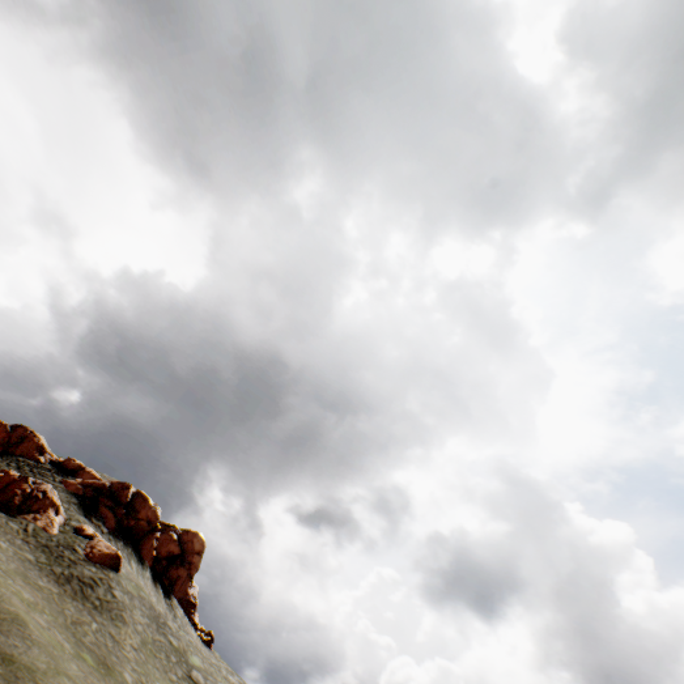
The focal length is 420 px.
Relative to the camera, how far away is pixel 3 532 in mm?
25181

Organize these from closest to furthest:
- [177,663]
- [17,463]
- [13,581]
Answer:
1. [13,581]
2. [177,663]
3. [17,463]

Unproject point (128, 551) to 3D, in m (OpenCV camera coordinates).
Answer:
(-19.64, 19.25, 37.30)

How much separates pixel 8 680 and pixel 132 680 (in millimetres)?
11379

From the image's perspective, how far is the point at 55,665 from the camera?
1472 centimetres

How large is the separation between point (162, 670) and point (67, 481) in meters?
21.4

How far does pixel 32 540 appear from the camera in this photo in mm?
26793

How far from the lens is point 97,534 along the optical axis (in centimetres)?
3176

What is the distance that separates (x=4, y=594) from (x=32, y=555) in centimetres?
1003

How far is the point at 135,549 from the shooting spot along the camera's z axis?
39.2 metres

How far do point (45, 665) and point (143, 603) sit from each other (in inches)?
711

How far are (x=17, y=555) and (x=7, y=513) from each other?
614 cm

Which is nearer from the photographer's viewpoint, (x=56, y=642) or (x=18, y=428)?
(x=56, y=642)

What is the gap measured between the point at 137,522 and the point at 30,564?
1679cm

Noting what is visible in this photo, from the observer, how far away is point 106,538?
35605 millimetres

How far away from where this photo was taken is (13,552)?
77.8 feet

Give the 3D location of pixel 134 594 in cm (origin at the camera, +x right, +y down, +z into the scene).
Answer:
(-1519, 1840, 2953)

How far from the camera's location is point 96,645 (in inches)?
815

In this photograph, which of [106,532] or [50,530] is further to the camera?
[106,532]

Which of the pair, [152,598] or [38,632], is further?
[152,598]

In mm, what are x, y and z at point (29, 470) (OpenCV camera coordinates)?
(-29114, 11983, 37575)

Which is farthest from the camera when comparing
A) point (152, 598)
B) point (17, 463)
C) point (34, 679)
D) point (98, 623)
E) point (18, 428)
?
point (18, 428)

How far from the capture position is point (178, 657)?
1106 inches
